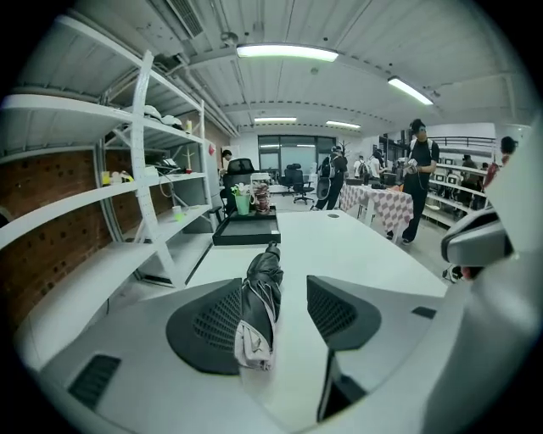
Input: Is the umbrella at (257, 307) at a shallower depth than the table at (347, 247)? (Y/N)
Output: Y
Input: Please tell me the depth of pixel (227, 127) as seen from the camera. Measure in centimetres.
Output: about 337.6 centimetres
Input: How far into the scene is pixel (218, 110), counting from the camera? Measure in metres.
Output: about 2.281 metres
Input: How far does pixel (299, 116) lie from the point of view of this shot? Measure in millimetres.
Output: about 3538 millimetres
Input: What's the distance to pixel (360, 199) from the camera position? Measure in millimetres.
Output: about 1363 millimetres
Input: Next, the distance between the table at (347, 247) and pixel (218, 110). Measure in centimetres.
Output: about 345.1 centimetres
